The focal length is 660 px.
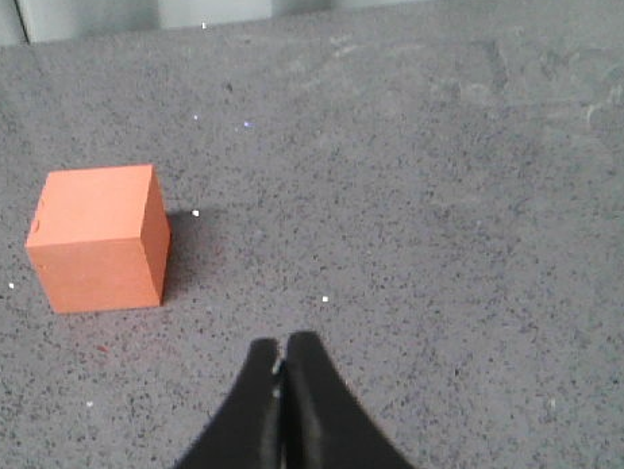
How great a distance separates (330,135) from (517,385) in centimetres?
22.9

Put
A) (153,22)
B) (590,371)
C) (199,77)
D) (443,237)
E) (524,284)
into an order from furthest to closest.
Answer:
(153,22)
(199,77)
(443,237)
(524,284)
(590,371)

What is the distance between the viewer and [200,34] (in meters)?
0.607

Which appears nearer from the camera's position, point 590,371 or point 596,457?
point 596,457

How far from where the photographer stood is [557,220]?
42.4 centimetres

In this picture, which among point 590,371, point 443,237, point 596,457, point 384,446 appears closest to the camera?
point 384,446

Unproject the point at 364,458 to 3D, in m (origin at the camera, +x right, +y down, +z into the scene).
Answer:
(0.006, 0.025, 0.077)

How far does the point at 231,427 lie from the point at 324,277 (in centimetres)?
31.5

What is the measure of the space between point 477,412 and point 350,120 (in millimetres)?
249

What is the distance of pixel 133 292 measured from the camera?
1.227 feet

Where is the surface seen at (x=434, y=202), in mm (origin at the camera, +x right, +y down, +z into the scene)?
(80, -21, 440)

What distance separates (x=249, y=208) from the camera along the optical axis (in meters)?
0.441

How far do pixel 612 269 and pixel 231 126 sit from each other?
0.279 m

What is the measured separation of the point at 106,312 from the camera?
384 mm

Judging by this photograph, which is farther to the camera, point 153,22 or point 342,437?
point 153,22

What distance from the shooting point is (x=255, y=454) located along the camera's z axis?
7.8 centimetres

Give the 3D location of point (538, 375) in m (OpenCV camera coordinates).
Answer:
(0.115, 0.071, 0.349)

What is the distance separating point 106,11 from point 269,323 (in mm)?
390

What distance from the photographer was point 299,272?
15.80 inches

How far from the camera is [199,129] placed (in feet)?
1.659

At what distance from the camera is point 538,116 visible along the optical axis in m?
0.499

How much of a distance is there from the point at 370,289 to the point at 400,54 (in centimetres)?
26.1

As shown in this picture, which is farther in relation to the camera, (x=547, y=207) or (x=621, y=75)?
(x=621, y=75)
